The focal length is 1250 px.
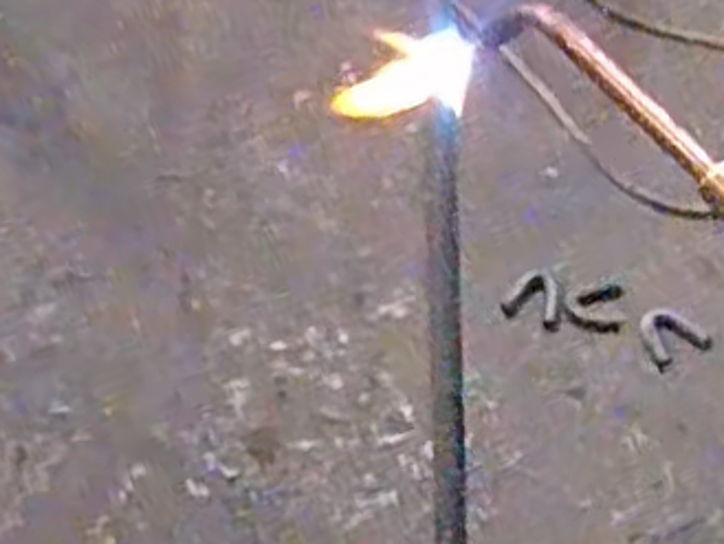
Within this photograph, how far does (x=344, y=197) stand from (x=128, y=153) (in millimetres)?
200

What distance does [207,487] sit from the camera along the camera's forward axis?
932 millimetres

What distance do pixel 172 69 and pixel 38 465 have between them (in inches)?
15.59

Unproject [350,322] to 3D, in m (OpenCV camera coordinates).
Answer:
(-0.008, 0.040, 0.989)

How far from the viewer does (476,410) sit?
3.023 feet

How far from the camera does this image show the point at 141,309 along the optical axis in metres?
1.03

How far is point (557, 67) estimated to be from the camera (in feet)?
3.56

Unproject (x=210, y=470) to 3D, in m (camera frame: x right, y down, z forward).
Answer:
(-0.111, 0.147, 0.942)

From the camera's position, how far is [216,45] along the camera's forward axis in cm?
118.4

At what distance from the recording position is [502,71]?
1080 millimetres

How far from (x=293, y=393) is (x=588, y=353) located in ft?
0.74

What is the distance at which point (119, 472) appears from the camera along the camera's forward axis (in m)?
0.95

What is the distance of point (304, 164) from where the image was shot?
1.08 m

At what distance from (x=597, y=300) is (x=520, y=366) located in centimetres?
8.4

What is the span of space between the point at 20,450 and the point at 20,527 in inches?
2.52

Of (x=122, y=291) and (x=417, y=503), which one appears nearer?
(x=417, y=503)

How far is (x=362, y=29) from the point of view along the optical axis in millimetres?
1178

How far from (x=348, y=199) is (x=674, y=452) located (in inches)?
13.65

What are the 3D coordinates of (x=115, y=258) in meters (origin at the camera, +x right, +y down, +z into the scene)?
(-0.197, -0.009, 1.060)
